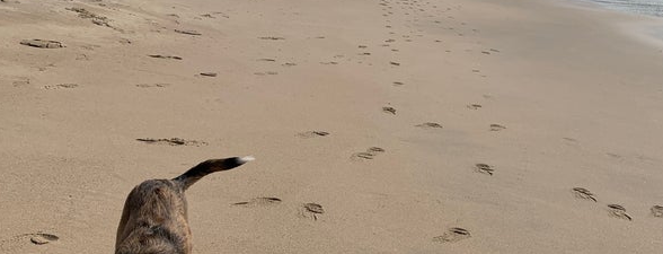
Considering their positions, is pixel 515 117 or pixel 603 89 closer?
pixel 515 117

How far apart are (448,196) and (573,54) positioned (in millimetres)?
6326

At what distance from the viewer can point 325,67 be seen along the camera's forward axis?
24.1 ft

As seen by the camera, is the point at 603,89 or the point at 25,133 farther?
the point at 603,89

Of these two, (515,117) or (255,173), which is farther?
(515,117)

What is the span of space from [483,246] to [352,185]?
93 centimetres

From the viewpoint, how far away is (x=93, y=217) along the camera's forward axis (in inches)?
127

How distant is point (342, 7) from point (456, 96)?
7.53 metres

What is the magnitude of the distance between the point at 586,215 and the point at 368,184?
127cm

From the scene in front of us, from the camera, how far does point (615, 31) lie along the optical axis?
12236mm

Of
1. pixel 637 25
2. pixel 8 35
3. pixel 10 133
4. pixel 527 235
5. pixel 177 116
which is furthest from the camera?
pixel 637 25

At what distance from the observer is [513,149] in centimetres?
485

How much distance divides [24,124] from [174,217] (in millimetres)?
2358

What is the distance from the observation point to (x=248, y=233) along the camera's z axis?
3.25 meters

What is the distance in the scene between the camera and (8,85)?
205 inches

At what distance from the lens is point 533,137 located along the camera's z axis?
519 centimetres

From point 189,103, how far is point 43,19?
118 inches

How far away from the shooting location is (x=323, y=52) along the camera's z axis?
8206 millimetres

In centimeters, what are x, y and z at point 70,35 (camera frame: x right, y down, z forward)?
(-275, -96, 708)

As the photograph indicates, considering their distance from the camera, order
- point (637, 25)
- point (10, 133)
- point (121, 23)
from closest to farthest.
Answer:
point (10, 133) → point (121, 23) → point (637, 25)

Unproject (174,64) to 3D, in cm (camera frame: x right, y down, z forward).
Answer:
(-157, -62, 667)

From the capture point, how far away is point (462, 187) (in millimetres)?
4041

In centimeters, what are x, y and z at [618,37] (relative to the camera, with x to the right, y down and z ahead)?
(498, -155, 1134)
